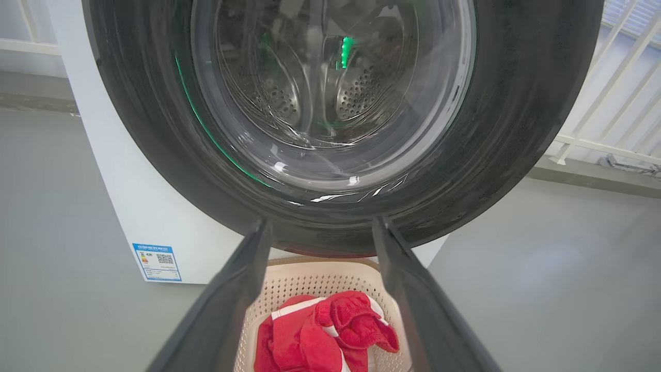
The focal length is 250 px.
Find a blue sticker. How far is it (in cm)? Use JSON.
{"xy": [157, 260], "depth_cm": 43.0}
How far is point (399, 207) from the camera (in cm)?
34.2
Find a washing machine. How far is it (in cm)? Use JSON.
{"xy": [315, 115], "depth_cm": 35.2}
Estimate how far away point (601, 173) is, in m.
1.16
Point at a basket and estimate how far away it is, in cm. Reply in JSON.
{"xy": [320, 279], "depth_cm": 47.0}
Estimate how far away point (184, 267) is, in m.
0.45
